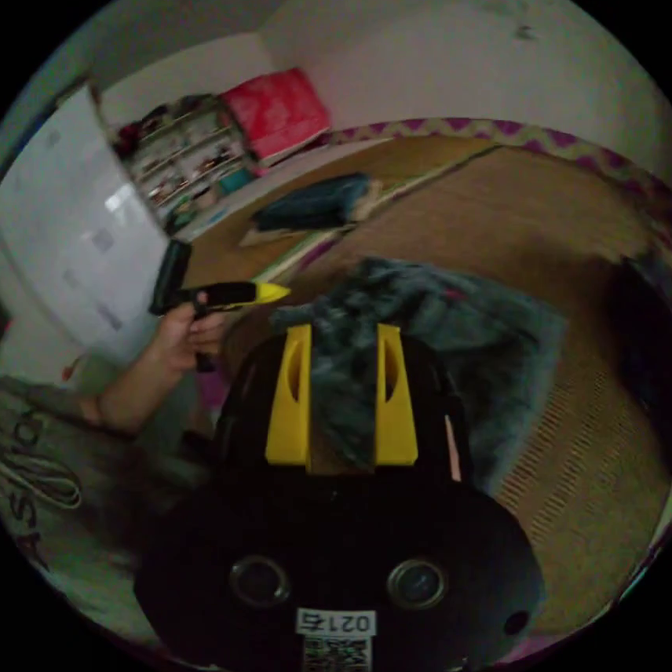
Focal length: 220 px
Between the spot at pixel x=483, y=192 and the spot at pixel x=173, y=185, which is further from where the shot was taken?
The spot at pixel x=173, y=185.
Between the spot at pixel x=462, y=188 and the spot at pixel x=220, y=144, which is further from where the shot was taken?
The spot at pixel x=220, y=144.
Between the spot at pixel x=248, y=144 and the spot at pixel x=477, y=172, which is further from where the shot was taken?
The spot at pixel x=248, y=144.
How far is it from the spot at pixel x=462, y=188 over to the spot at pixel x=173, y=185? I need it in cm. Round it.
338 centimetres.
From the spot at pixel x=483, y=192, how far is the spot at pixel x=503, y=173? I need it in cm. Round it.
35 centimetres.
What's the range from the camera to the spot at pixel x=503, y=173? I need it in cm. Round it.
69 centimetres.
